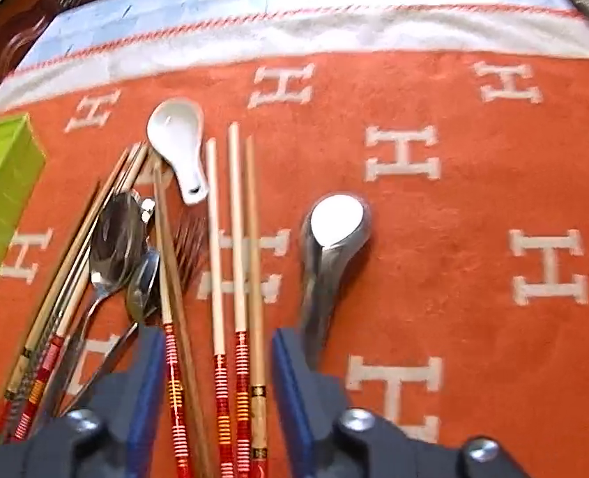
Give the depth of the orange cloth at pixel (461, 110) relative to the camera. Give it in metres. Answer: 0.268 metres from the camera.
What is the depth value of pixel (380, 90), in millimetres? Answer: It's about 289 millimetres away.
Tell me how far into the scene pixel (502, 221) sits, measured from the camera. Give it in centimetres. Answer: I'd estimate 22.4 centimetres.
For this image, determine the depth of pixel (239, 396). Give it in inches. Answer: The camera is 7.7 inches from pixel (239, 396).
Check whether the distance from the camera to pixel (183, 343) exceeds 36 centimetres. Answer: nope
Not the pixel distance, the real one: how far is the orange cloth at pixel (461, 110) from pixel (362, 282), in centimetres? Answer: ~14.3 centimetres
